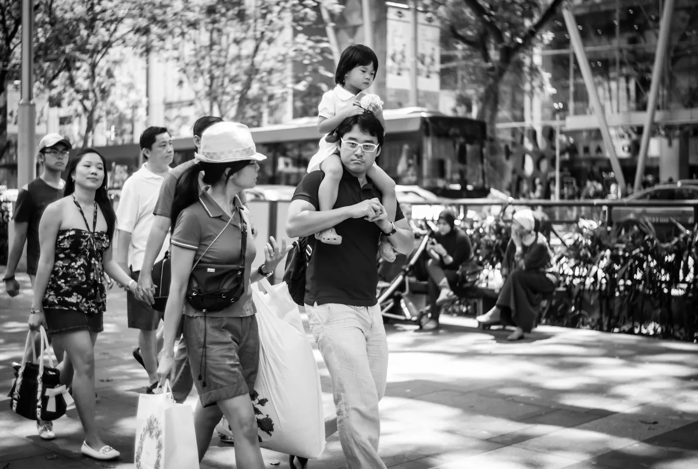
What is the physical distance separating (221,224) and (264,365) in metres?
0.66

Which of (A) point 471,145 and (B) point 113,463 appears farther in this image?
(A) point 471,145

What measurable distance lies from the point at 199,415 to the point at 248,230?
0.88m

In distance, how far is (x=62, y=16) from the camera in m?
24.5

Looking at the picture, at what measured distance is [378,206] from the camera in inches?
158

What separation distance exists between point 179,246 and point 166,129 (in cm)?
272

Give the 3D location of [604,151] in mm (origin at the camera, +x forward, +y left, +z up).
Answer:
(38031, -10921, 3529)

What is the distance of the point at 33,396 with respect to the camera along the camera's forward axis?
5051mm

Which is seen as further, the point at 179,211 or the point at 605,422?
the point at 605,422

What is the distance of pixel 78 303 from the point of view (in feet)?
16.9

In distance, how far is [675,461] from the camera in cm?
509

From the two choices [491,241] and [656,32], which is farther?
[656,32]

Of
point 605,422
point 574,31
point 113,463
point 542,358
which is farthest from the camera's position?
point 574,31

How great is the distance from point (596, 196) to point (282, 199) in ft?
72.5

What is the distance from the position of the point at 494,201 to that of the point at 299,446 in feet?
29.0

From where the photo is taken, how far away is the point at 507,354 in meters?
8.66

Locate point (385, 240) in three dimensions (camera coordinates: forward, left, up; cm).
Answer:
(430, -18, -3)

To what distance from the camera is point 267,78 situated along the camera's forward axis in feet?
92.8

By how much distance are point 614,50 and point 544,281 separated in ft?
91.7

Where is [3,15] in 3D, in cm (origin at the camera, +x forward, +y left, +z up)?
(2167, 841, 534)

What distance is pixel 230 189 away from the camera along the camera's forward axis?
4004 millimetres

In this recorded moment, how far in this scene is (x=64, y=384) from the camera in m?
5.64

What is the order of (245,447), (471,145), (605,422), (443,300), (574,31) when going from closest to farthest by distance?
(245,447), (605,422), (443,300), (471,145), (574,31)
